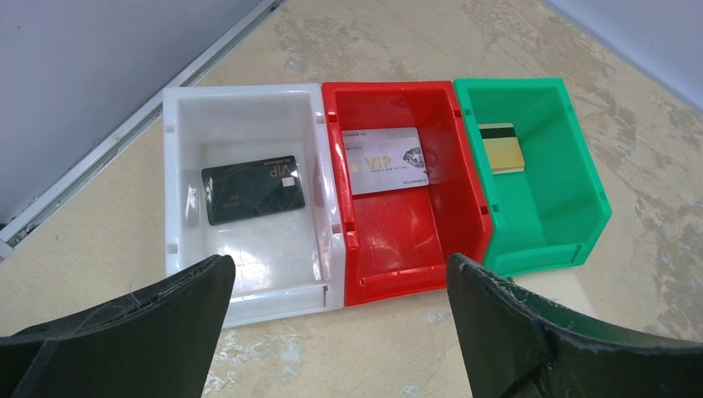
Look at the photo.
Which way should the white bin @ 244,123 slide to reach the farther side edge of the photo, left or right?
right
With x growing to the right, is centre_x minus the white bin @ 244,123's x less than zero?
no
